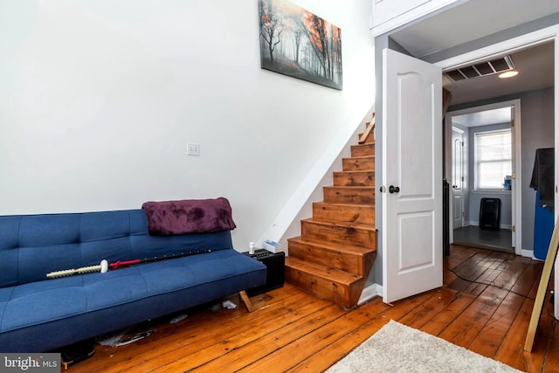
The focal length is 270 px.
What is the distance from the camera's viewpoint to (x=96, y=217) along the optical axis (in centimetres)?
188

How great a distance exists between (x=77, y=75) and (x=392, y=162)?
2.47 metres

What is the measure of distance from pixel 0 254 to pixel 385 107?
2742mm

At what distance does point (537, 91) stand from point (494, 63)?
1500mm

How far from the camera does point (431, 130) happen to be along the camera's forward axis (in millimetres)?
2408

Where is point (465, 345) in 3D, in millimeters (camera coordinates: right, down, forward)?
(1125, 959, 1603)

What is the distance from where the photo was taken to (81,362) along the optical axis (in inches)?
58.5

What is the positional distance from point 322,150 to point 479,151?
4.72 m

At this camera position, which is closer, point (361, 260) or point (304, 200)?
point (361, 260)

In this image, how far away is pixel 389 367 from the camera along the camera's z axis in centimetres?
141

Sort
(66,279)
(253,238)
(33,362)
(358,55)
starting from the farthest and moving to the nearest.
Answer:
1. (358,55)
2. (253,238)
3. (66,279)
4. (33,362)

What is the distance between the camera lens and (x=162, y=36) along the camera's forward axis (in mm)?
2277

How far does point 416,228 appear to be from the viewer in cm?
231

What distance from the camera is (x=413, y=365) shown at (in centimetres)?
142

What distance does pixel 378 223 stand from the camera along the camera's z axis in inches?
91.7

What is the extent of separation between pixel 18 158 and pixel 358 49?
4.19 metres

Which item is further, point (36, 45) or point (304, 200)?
point (304, 200)

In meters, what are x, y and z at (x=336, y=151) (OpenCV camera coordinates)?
(0.74, -0.45, 3.44)

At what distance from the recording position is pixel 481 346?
159 centimetres

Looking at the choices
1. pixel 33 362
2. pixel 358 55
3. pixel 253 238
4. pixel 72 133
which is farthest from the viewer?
pixel 358 55

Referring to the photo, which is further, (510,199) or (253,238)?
(510,199)

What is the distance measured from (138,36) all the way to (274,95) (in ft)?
4.58

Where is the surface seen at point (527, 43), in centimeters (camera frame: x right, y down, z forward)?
(191, -110, 204)
